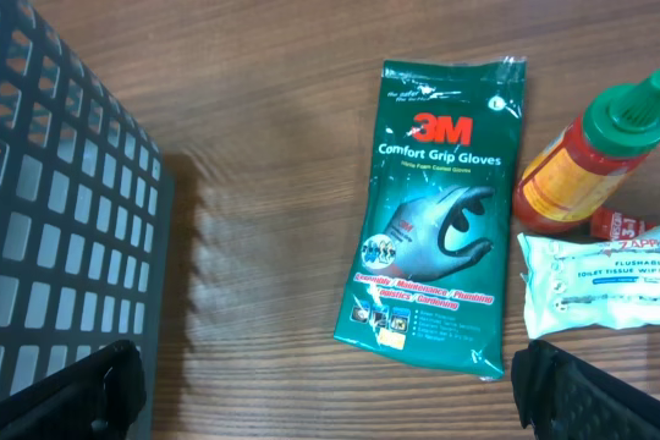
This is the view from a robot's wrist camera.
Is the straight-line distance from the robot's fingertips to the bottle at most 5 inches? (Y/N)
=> N.
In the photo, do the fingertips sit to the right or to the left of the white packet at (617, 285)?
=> left
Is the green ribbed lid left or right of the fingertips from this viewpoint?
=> right
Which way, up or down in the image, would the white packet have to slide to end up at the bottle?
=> up
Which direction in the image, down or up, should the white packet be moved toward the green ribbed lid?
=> up
